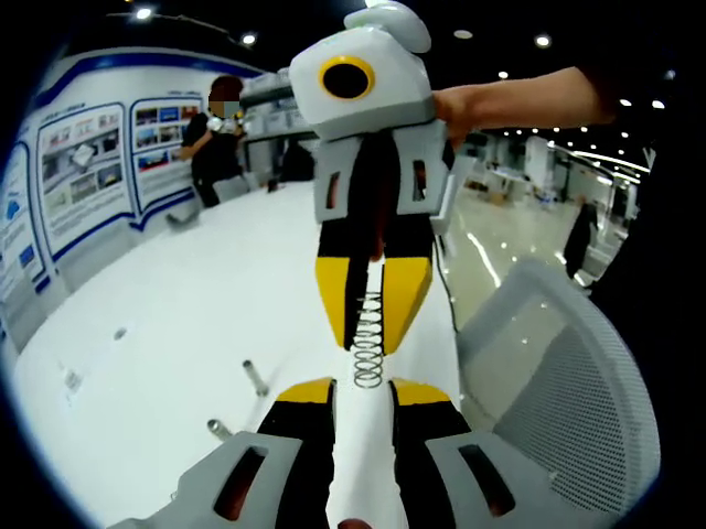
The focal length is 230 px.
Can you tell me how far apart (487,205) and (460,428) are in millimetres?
5461

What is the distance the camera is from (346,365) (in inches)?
11.11

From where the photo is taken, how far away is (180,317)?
34.1cm

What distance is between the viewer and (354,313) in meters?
0.118

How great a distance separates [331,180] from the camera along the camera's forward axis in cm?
13.3

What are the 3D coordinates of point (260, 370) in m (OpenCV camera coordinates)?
(-0.125, 0.131, 0.267)

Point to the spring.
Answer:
(370, 336)

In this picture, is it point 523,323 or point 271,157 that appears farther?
point 271,157

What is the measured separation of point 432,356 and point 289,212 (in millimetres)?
821

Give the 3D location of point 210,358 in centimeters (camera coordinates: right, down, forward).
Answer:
(-21.2, 12.8, 27.2)

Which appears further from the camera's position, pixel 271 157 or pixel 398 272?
pixel 271 157

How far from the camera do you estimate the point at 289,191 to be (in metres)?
1.354

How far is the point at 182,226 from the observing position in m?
0.805

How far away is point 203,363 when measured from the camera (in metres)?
0.264

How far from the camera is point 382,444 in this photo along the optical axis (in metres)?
0.187

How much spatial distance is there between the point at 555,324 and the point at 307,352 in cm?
31.5

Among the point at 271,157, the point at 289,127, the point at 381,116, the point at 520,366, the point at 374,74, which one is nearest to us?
the point at 374,74

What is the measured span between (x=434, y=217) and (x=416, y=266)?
26 millimetres
